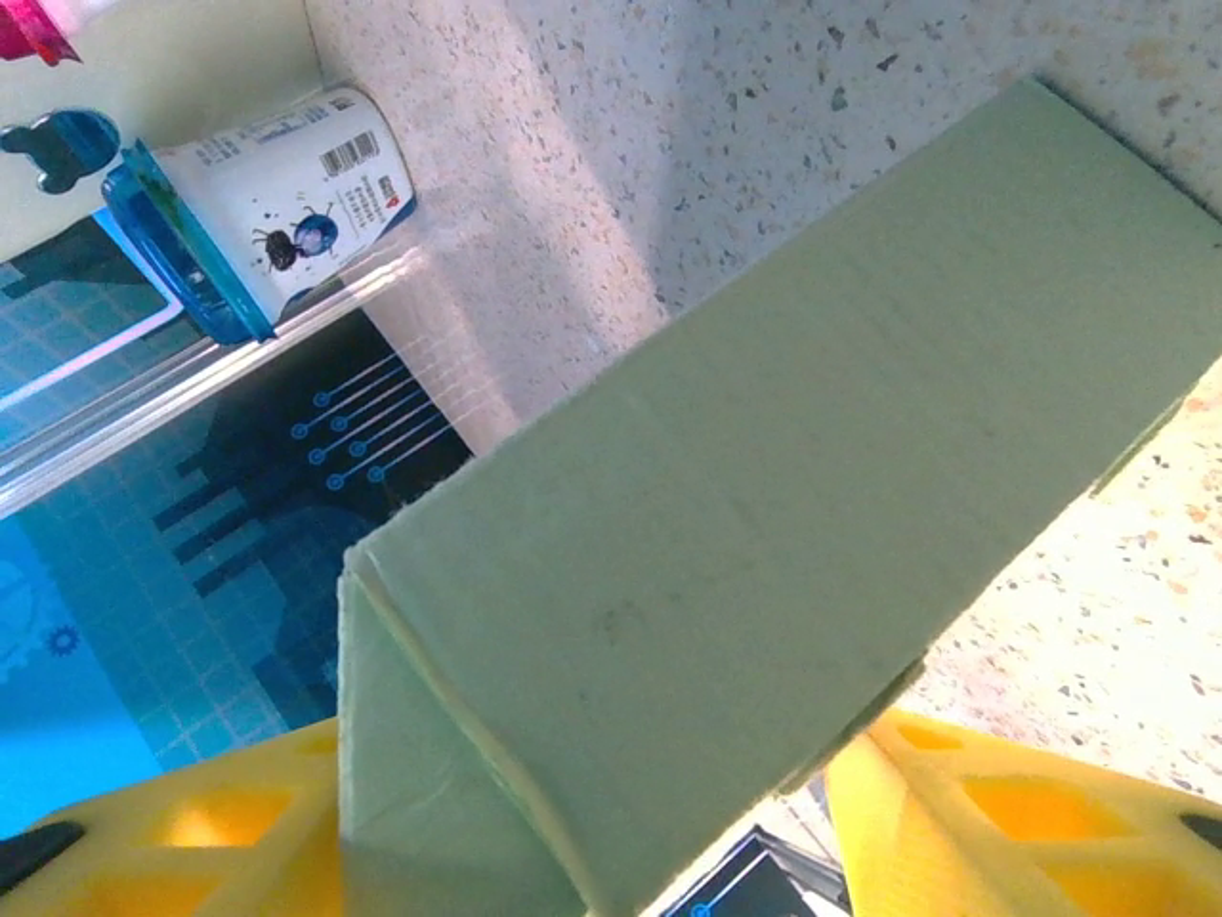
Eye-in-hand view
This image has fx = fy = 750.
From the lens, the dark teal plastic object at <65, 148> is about 12 inches away.
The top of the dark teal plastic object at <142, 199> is 4 inches above the table.
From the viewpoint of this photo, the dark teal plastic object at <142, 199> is 11 inches away.
